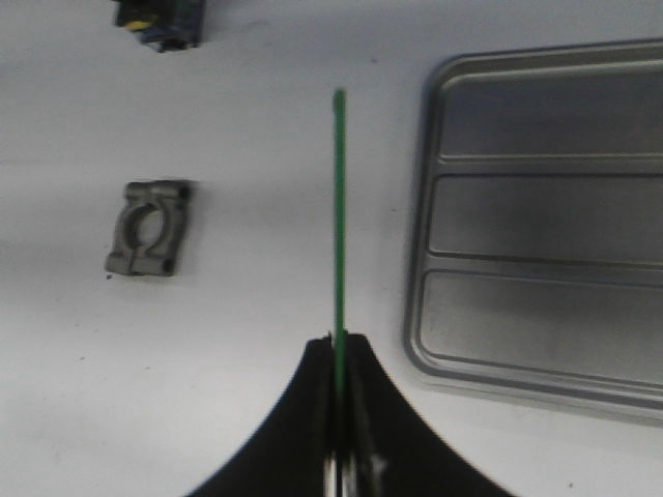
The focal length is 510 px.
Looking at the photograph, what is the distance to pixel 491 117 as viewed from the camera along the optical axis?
234 mm

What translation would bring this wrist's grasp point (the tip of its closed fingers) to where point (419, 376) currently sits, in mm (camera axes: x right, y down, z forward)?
(37, 30, 111)

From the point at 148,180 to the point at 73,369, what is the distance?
4.67 inches

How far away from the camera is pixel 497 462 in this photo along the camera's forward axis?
209 mm

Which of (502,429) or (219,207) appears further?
(219,207)

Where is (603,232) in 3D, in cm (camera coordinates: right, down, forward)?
(11.1, -0.2, 20.8)

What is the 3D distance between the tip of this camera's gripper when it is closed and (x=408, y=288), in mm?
122

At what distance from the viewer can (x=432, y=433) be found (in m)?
0.076

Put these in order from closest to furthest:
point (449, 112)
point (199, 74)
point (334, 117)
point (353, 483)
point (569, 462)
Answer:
point (353, 483)
point (569, 462)
point (449, 112)
point (334, 117)
point (199, 74)

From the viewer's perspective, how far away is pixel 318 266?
0.837 ft

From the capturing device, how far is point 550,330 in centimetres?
20.8

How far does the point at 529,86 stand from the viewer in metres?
0.230

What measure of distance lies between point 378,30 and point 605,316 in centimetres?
17.4

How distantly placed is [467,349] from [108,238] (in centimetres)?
21.7

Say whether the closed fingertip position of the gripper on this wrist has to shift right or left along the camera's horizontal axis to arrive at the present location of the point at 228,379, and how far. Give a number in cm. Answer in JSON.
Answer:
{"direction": "left", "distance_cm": 5.4}

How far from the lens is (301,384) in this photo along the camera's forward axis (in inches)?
3.59

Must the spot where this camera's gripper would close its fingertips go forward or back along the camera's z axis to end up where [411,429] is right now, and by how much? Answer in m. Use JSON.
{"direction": "back", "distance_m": 0.040}

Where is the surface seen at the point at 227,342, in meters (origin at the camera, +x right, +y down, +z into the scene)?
(-0.052, 0.055, 0.266)

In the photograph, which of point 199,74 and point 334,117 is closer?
point 334,117

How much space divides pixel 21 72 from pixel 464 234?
333 millimetres

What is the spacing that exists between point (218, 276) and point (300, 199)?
6.2cm

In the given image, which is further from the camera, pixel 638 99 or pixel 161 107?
pixel 161 107

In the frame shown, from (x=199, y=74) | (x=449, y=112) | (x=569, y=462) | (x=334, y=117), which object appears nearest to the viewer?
(x=569, y=462)

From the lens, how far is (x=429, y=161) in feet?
0.785

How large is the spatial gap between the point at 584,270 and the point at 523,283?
24 millimetres

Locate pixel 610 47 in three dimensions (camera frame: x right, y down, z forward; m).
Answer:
(0.118, -0.079, 0.214)

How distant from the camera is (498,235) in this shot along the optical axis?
0.731 ft
